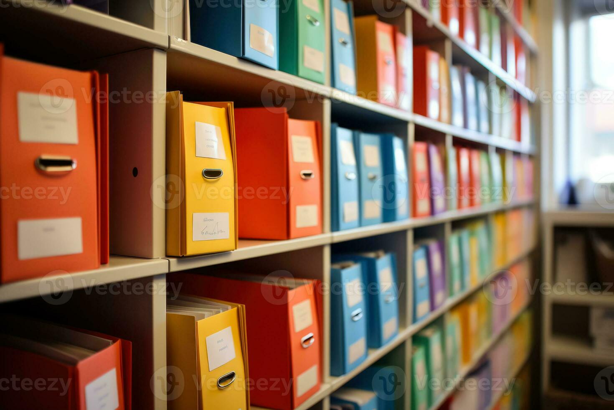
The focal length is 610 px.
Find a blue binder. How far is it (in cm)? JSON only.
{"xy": [343, 180], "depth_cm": 163.2}
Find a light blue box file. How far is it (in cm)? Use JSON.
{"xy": [347, 318], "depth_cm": 163.3}
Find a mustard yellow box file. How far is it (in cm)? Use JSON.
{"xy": [200, 177], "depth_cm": 119.6}
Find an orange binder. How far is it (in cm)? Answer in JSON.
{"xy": [277, 175], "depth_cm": 145.2}
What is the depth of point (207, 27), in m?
1.326
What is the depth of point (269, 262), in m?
1.664
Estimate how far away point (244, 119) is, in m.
1.485
